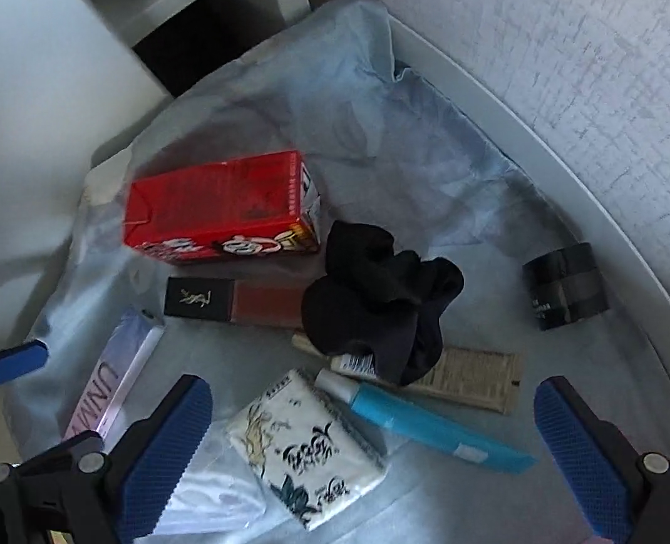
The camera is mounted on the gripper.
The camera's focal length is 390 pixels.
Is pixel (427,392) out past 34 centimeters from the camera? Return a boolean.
false
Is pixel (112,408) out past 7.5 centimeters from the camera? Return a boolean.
true
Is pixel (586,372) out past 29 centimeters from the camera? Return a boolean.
false
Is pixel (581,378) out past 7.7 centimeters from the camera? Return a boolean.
true
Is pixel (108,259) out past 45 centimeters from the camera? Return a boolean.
false
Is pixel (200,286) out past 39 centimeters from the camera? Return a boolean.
false
